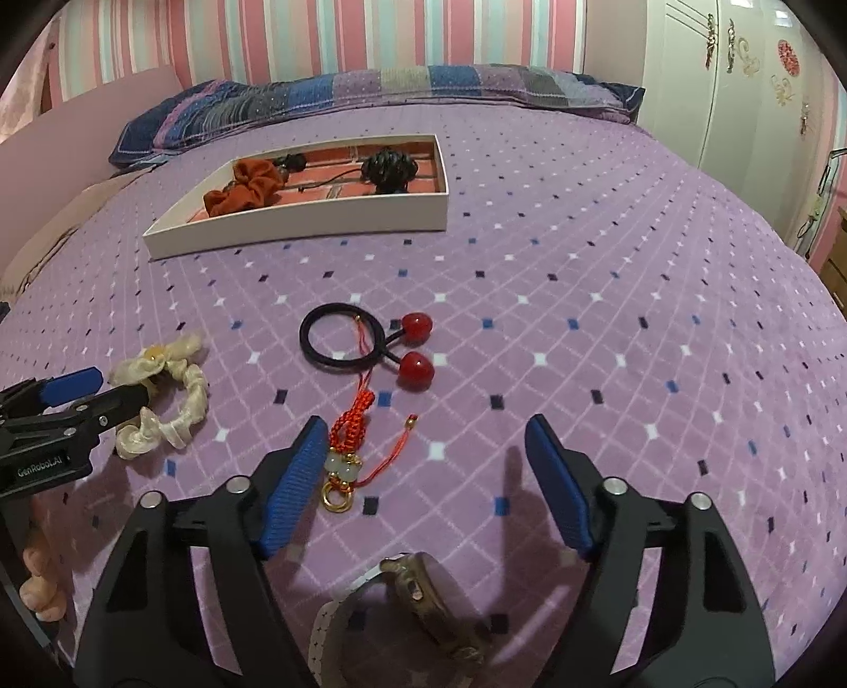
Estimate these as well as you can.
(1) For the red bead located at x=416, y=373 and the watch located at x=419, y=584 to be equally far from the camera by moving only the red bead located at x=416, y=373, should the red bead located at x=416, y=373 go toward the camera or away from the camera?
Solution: Toward the camera
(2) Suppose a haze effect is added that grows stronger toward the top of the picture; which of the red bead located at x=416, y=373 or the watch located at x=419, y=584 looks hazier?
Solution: The red bead
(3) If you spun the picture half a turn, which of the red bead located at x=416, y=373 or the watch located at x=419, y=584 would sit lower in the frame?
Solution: The red bead
